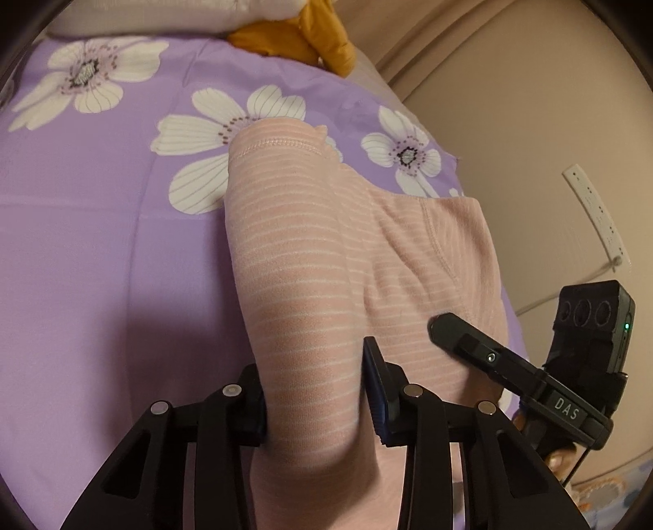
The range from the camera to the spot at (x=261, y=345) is 8.2 centimetres.
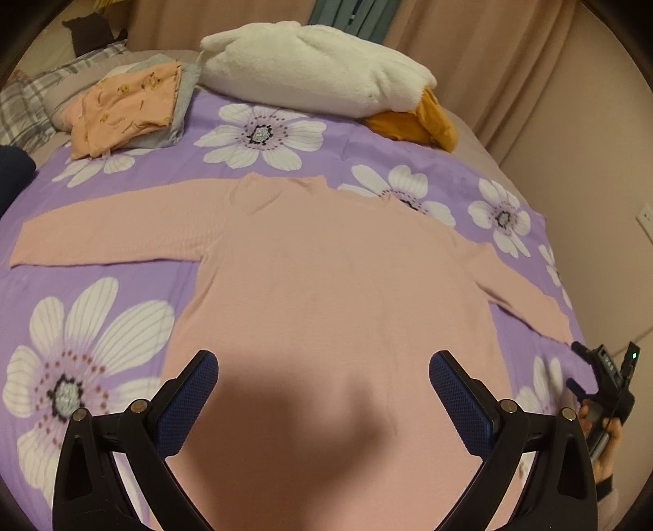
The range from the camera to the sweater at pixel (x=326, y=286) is 24.6 centimetres.
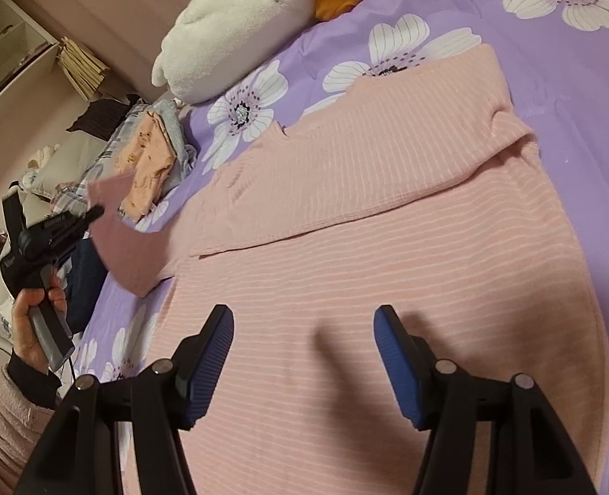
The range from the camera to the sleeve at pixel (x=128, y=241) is 36.1 centimetres.
